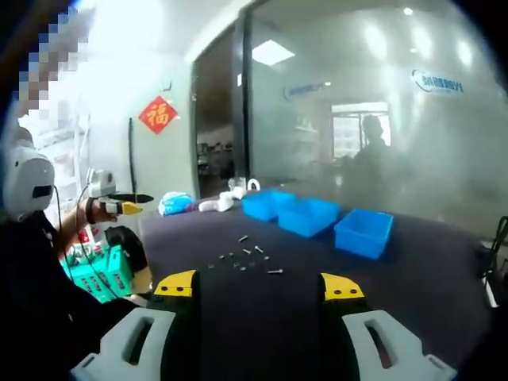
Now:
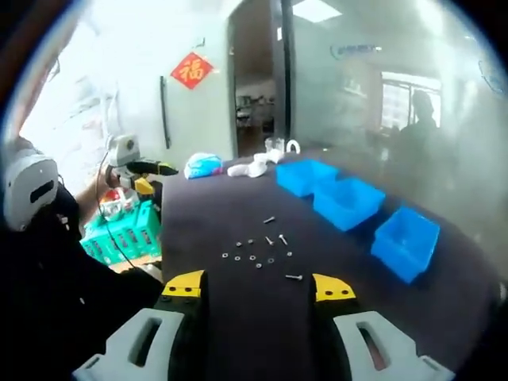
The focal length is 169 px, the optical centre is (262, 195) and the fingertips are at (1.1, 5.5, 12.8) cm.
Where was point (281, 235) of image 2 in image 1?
[256, 246]
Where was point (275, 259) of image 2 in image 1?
[255, 263]
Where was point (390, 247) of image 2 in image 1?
[350, 234]
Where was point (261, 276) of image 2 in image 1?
[247, 276]
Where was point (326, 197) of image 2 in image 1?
[289, 212]
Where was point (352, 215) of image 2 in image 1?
[313, 221]
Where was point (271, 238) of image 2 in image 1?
[248, 249]
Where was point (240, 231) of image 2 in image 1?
[219, 249]
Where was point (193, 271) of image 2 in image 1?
[184, 271]
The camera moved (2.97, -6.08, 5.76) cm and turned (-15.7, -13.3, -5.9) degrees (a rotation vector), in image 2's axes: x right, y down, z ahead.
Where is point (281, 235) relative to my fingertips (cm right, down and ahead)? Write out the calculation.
Same point in image 1: (256, 246)
Lens distortion: small
Without the rotation = (256, 246) rotated by (15.7, 13.3, 5.9) degrees = (292, 200)
Shift in y = 200 - 235 = -35 px
Pixels from centre = 200 - 195 = 5 px
Depth = (focal length * move down - pixels from centre * move ahead) / shift = (169 * (-6.08) - 5 * 5.76) / (-35) = (-1027.52 - 28.8) / (-35) = -1056.32 / (-35) = 30.2 cm
Right of the camera ≈ 3.5 cm
Down from the camera ≈ 7.3 cm
From the fingertips = (right, down, depth) - fingertips = (3.5, 7.3, 30.2) - (1.1, 5.5, 12.8) = (2.4, 1.8, 17.4) cm
Between the fingers? no
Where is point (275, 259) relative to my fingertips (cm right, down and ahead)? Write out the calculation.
Same point in image 1: (255, 263)
Lens distortion: small
Without the rotation = (255, 263) rotated by (15.7, 13.3, 5.9) degrees = (290, 215)
Shift in y = 215 - 259 = -44 px
Pixels from centre = 215 - 195 = 20 px
Depth = (focal length * move down - pixels from centre * move ahead) / shift = (169 * (-6.08) - 20 * 5.76) / (-44) = (-1027.52 - 115.2) / (-44) = -1142.72 / (-44) = 26.0 cm
Right of the camera ≈ 2.0 cm
Down from the camera ≈ 10.3 cm
From the fingertips = (right, down, depth) - fingertips = (2.0, 10.3, 26.0) - (1.1, 5.5, 12.8) = (0.9, 4.8, 13.2) cm
Between the fingers? no
